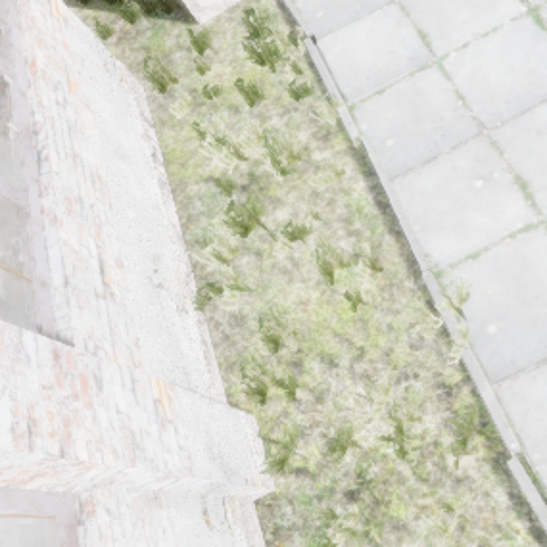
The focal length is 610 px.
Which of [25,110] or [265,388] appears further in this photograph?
[265,388]

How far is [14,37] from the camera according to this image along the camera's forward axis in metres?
5.08

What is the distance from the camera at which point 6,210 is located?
5.52 metres

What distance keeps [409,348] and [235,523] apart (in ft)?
5.85

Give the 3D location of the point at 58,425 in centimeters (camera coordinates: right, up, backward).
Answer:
(-96, -67, -299)

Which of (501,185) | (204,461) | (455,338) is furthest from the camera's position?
(501,185)

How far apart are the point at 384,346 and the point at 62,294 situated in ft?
8.01

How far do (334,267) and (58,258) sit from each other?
228cm

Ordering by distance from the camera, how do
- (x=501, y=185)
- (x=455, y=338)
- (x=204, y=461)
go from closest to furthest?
1. (x=204, y=461)
2. (x=455, y=338)
3. (x=501, y=185)

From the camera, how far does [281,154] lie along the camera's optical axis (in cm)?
580

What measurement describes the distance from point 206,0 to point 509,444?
226 inches

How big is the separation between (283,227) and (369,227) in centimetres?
84

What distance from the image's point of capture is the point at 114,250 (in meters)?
4.72

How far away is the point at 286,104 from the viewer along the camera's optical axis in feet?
20.6

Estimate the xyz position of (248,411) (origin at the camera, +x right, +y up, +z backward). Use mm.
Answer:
(-178, -1113, -5234)

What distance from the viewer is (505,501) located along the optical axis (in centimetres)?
420

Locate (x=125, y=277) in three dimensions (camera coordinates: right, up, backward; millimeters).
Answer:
(-1068, -7, -4695)

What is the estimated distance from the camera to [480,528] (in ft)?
13.8

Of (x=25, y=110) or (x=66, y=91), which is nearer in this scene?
(x=25, y=110)

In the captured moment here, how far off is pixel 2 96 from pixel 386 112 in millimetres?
3769

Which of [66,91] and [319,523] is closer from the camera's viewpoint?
[319,523]

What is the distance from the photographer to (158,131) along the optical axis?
271 inches

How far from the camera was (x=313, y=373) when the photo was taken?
16.8 ft
